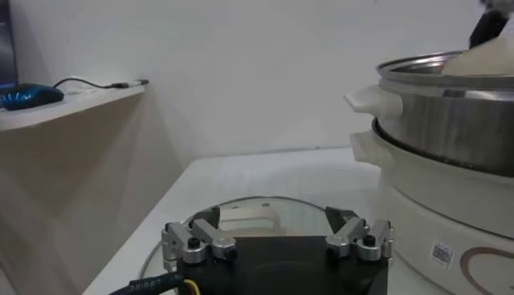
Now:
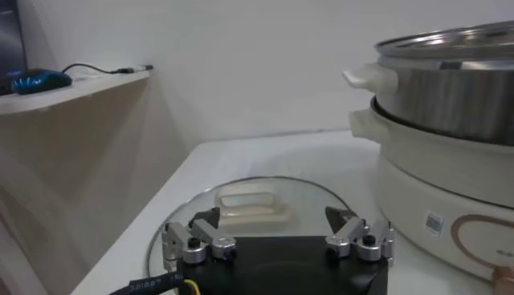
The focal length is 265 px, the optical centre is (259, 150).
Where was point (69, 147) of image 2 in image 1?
[59, 161]
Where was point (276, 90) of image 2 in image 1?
[273, 106]
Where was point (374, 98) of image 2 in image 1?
[375, 120]
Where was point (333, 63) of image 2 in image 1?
[331, 81]
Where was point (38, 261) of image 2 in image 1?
[20, 281]
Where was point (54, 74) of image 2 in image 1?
[45, 89]
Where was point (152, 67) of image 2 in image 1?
[147, 82]
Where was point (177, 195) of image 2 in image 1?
[170, 215]
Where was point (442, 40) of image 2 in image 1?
[442, 62]
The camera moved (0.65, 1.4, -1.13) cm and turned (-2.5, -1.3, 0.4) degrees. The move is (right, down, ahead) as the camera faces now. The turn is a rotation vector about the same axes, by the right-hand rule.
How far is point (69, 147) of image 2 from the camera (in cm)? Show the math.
Match in image 1: (59, 161)
Lens distortion: small
With the camera's turn undone = (59, 161) rotated by (2.5, 1.3, -0.4) degrees = (69, 151)
Parallax in y = 151 - 147 = 4 px, too small to triangulate
Depth by eye: about 78.2 cm
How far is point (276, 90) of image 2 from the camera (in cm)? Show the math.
Match in image 1: (273, 106)
Lens distortion: small
With the camera's turn undone = (273, 106) rotated by (2.5, 1.3, -0.4) degrees = (279, 94)
Parallax in y = 94 - 90 = 4 px, too small to triangulate
Depth by eye: about 65.4 cm
